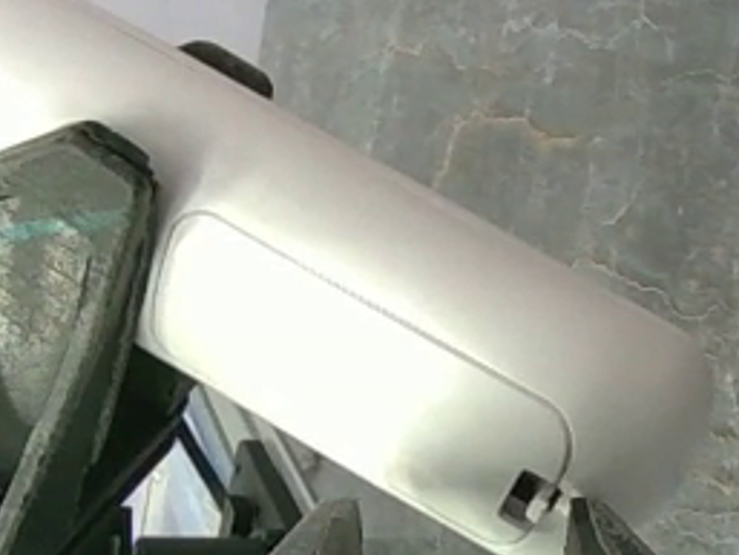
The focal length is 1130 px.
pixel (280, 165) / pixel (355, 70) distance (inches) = 13.1
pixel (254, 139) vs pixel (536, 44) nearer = pixel (254, 139)
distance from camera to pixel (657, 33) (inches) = 10.8
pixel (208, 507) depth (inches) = 23.0
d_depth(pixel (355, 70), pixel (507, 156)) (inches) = 5.3
